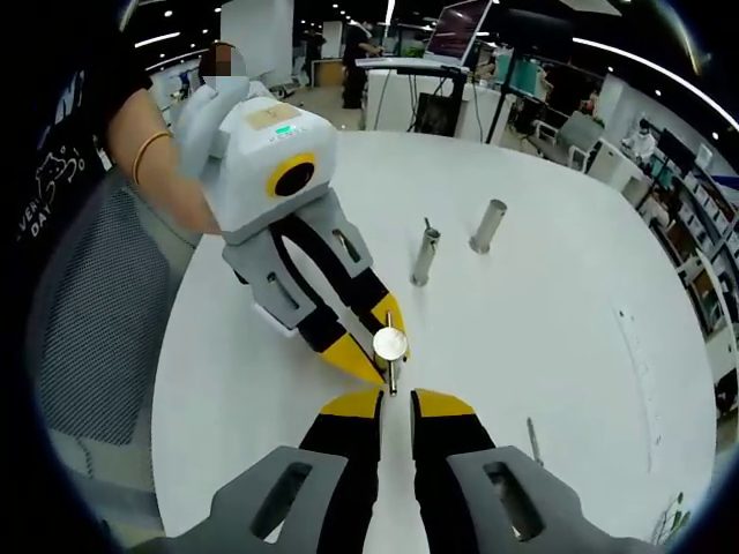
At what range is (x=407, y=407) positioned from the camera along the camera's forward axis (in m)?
0.17

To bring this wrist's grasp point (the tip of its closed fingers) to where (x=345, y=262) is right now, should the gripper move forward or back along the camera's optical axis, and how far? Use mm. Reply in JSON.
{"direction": "forward", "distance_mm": 29}

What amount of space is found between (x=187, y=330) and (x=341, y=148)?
393mm

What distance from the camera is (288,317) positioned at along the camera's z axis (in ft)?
0.43

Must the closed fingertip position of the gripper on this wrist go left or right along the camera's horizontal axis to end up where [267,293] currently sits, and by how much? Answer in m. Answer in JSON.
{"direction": "left", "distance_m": 0.070}

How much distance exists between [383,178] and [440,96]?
6.061 ft

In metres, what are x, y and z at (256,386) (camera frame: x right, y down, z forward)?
(-0.105, 0.085, 0.167)

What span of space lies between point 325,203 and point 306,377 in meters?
0.13

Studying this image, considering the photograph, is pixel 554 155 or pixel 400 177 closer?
pixel 400 177

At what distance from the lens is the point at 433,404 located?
9.3 cm

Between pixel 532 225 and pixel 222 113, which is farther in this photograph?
pixel 532 225

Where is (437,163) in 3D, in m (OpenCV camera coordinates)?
(0.093, -0.213, 0.395)

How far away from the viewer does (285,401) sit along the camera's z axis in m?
0.16

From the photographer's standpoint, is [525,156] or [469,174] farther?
[525,156]

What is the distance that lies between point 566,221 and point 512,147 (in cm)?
211.3

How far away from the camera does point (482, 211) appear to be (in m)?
0.32

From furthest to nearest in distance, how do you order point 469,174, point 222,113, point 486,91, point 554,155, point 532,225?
point 554,155 → point 486,91 → point 469,174 → point 532,225 → point 222,113

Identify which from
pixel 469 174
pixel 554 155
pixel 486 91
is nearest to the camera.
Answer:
pixel 469 174

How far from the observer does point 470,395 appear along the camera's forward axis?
0.18 meters

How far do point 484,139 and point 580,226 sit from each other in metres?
1.79

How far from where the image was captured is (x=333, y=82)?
3.55m

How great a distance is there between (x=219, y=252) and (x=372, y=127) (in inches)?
80.31

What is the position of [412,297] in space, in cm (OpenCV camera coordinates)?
(2.6, 1.4, 22.9)

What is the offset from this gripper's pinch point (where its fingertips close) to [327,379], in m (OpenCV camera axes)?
(-0.049, 0.015, 0.053)

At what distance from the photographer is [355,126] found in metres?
2.40

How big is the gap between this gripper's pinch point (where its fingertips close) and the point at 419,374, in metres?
0.07

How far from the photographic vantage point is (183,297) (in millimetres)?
204
